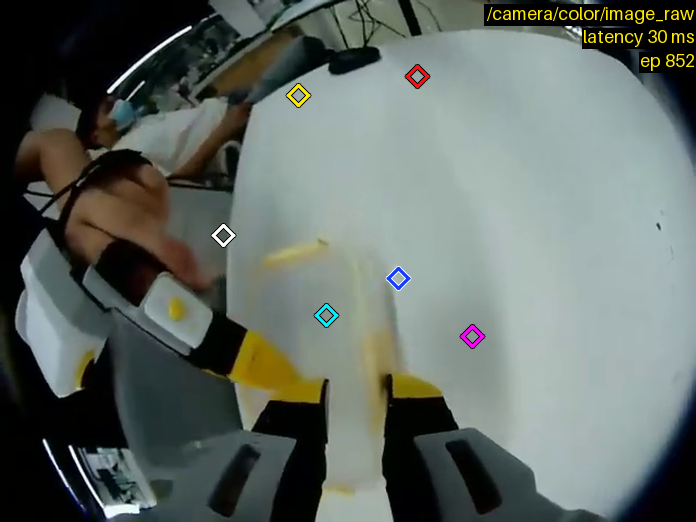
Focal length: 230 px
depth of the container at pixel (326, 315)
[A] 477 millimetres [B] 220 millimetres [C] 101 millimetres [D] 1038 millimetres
B
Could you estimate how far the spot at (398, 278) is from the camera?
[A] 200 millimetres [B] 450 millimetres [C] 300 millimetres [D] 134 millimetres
A
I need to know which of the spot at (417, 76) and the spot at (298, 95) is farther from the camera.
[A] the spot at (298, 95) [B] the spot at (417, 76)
A
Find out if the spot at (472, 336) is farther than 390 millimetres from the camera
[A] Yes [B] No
B
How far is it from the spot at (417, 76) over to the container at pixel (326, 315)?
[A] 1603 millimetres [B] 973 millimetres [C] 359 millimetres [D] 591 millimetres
C
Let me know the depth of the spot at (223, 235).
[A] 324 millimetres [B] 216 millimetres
A
